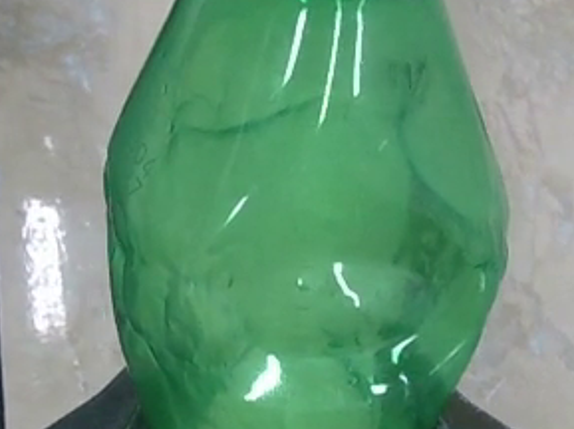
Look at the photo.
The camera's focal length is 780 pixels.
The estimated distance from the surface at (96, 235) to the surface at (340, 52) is 0.402 meters.
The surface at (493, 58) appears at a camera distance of 0.524 meters.
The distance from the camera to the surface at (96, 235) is 0.464 meters.
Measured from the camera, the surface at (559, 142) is 0.507 meters away.
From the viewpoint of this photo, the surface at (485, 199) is 0.095 meters away.
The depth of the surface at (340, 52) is 0.081 meters.
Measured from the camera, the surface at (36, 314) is 0.446 meters away.
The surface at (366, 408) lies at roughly 0.091 meters from the camera.
